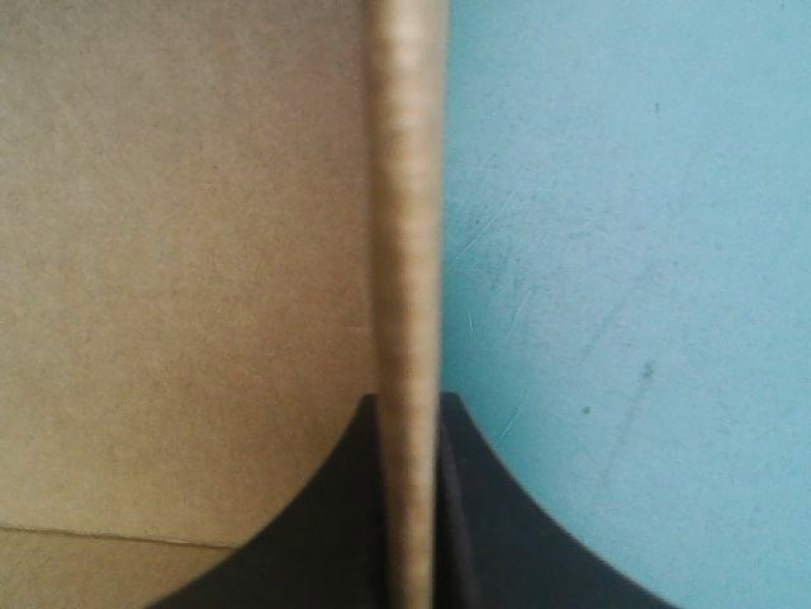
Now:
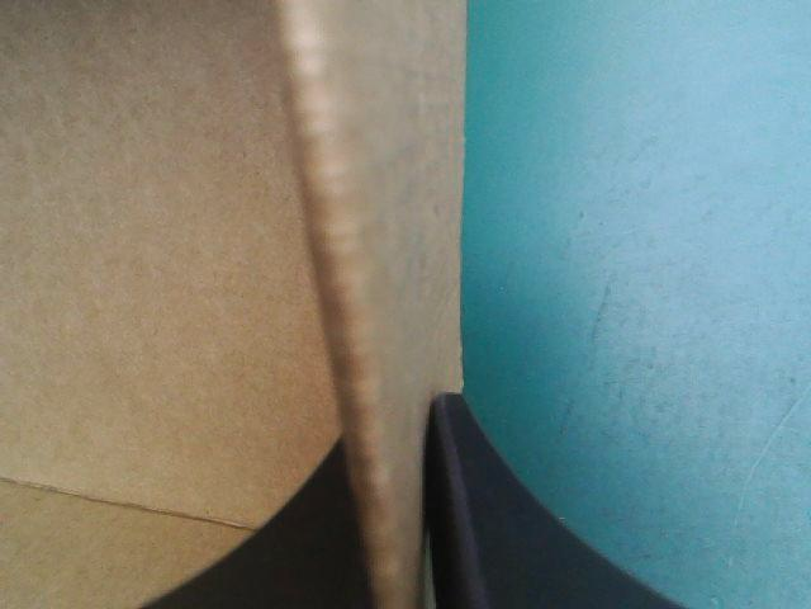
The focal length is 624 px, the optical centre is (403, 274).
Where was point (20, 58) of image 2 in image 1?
out of view
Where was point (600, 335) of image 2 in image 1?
hidden
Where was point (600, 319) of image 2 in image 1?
hidden
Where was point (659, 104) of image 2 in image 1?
out of view
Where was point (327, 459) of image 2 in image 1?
on the gripper
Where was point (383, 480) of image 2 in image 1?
moved
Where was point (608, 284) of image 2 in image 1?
hidden
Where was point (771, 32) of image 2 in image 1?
out of view
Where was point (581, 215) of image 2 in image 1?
hidden
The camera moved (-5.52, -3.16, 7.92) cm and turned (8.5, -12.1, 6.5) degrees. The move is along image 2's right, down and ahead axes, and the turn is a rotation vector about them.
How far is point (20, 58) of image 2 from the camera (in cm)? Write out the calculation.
In image 1: out of view, so can't triangulate
Depth ≈ 17.0 cm
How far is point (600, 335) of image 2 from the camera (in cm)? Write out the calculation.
In image 1: hidden, so can't triangulate
Depth ≈ 29.7 cm
